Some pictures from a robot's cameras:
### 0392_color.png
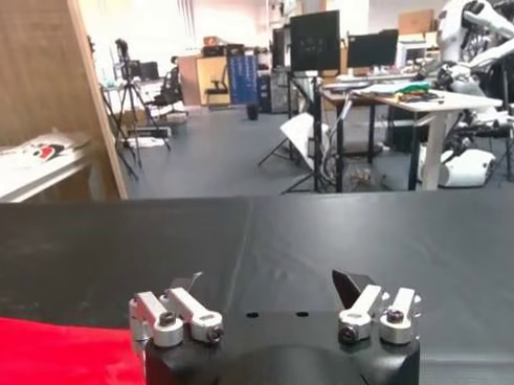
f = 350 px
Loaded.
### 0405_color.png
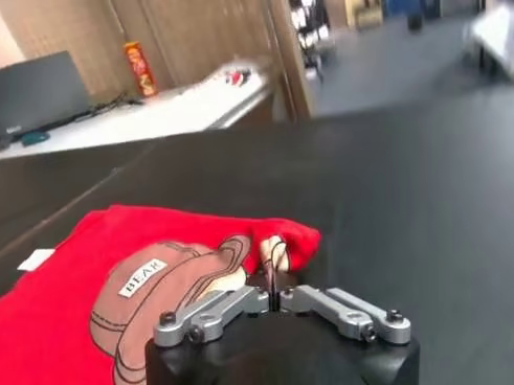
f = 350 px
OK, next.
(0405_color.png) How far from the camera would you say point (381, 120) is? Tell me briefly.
0.39 m from the camera.
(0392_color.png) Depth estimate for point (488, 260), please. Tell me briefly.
It's roughly 0.41 m from the lens.
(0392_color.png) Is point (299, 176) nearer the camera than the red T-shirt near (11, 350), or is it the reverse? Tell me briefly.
The red T-shirt near (11, 350) sits closer.
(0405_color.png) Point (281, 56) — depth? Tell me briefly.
Depth: 1.14 m.
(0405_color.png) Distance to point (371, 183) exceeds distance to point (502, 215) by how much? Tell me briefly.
Just about 0.08 m.
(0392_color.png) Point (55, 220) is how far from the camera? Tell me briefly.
I'd say 0.61 m.
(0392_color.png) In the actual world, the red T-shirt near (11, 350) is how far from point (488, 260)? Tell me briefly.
Around 0.52 m, point to point.
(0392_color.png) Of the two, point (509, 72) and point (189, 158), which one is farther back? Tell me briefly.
Point (189, 158) lies farther out.
